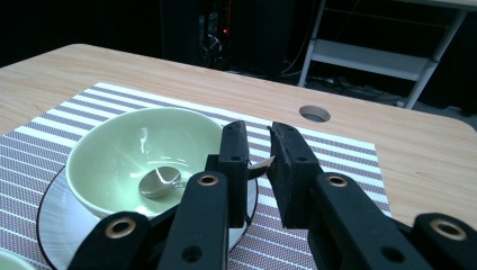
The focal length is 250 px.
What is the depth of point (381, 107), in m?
0.42
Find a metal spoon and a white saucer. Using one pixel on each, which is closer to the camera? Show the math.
Metal spoon: pixel (158, 181), depth ≈ 21.4 cm
White saucer: pixel (53, 217), depth ≈ 19.0 cm
Comparison: 19.0 < 21.4
Closer to the camera: white saucer
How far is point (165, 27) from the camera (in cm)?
144.7
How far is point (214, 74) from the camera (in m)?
0.48
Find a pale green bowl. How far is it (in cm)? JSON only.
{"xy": [114, 142], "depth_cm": 21.7}
